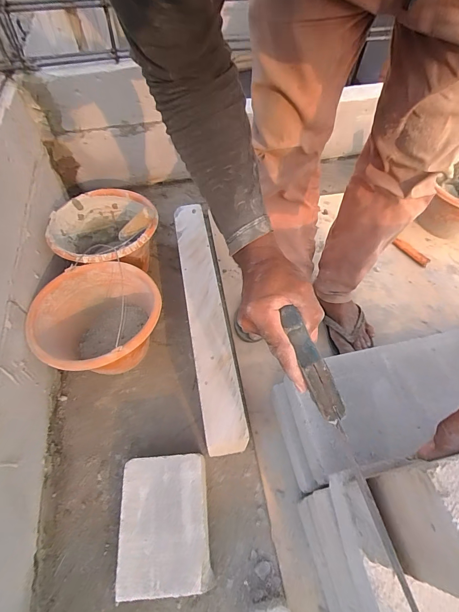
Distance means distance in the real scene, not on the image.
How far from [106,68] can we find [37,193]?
0.363 metres

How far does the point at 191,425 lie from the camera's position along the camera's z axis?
0.709 meters

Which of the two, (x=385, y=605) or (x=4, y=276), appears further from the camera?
(x=4, y=276)

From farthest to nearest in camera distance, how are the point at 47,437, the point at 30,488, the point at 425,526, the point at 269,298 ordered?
the point at 47,437 → the point at 30,488 → the point at 269,298 → the point at 425,526

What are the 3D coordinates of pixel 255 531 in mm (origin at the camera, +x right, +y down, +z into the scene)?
(49, 427, 621)

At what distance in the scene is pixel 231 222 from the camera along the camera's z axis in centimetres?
35.4

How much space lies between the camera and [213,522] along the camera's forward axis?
24.75 inches

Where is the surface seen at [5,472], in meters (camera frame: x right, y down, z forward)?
(-0.362, 0.270, 0.531)

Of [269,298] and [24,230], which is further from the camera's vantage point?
[24,230]

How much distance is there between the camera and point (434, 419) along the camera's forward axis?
572 mm

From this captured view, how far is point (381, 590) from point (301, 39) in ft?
2.050

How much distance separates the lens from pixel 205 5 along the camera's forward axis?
0.259 m

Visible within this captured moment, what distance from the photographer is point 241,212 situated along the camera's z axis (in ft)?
1.127

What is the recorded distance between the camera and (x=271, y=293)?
1.035 ft

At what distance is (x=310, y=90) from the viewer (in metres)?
0.443

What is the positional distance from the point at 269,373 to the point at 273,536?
310 mm

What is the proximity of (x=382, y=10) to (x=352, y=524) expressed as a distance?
59.0 centimetres

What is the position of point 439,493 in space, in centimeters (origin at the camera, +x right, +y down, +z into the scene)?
(13.0, 11.6, 20.3)

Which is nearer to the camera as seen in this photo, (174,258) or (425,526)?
(425,526)

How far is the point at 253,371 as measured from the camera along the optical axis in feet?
2.452

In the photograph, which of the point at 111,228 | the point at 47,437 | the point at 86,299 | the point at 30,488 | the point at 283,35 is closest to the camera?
the point at 283,35

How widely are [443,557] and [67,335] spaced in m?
0.717

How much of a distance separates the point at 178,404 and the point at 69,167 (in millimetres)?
823
